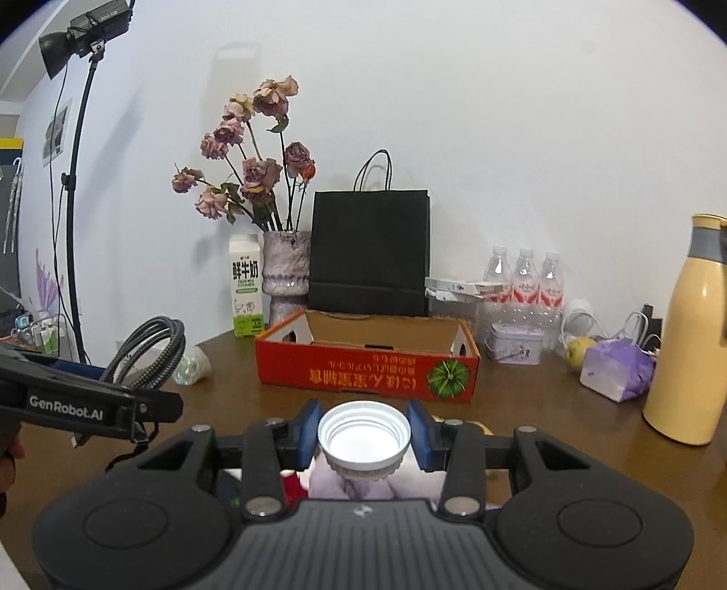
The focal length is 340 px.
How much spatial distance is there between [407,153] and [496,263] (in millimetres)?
328

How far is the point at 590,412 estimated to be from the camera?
41.1 centimetres

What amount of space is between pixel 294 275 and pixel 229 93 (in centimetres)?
65.4

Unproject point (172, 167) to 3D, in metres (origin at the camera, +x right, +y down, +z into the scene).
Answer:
(-0.636, -0.530, 0.894)

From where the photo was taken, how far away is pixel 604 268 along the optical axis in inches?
25.25

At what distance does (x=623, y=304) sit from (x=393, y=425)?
0.806 metres

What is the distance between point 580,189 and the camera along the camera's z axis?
2.023 ft

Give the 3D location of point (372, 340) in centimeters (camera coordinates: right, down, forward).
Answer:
(1.5, 2.6, 69.4)

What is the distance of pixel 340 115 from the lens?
72.7 centimetres

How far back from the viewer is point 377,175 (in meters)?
0.744

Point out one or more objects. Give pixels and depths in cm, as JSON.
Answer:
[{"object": "white jar", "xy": [364, 438], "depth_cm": 12.7}]

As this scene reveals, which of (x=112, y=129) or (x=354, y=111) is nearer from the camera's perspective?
(x=354, y=111)

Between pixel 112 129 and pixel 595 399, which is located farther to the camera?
pixel 112 129

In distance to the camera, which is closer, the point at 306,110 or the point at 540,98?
the point at 540,98

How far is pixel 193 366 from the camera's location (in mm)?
472

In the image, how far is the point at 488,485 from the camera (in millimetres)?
275

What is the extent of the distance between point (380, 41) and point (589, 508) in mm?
980

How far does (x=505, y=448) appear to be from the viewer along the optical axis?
0.089m
